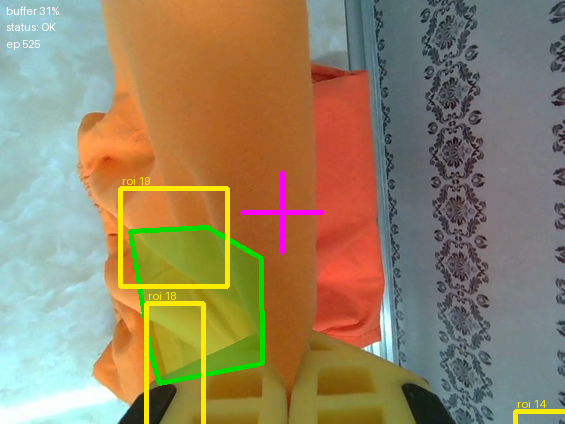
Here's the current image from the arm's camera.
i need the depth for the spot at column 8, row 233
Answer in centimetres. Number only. 29.9
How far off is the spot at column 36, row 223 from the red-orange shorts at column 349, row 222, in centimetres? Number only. 29.0
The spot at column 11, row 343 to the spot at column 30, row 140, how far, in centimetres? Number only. 17.9
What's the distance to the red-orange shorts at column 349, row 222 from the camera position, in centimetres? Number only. 35.4
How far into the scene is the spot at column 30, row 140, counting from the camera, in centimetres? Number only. 30.0
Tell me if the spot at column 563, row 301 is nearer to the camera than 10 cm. No
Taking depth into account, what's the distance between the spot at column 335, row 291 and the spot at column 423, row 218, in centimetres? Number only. 13.7
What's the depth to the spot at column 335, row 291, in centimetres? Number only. 37.3
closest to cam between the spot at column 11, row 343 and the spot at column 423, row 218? spot at column 11, row 343
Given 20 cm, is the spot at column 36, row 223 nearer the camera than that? No
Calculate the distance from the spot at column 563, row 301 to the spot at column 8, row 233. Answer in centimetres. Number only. 46.0
